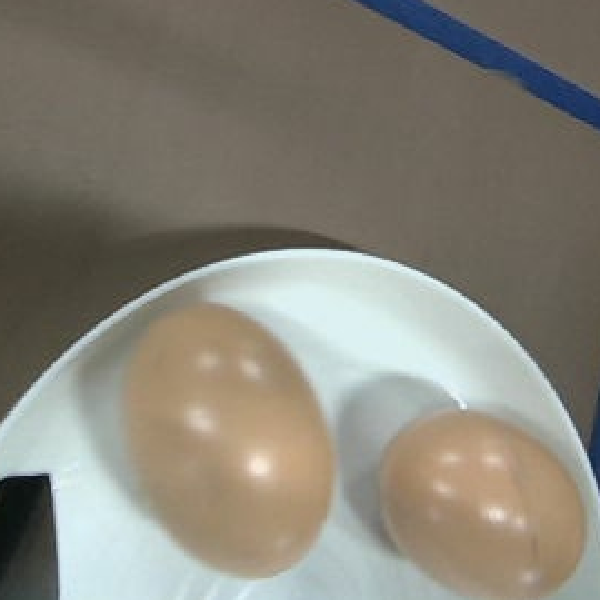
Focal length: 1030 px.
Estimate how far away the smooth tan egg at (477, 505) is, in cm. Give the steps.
Real size ≈ 5.4 cm
Edges: (383, 458), (578, 555)
Size in pixels = √((578 − 383)² + (555 − 458)²) = 218 px
Depth = focal length × real size / size in pixels = 1030 × 5.4 / 218 = 25.5 cm
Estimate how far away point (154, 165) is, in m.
0.246
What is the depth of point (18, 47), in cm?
23.2
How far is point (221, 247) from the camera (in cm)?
25.3
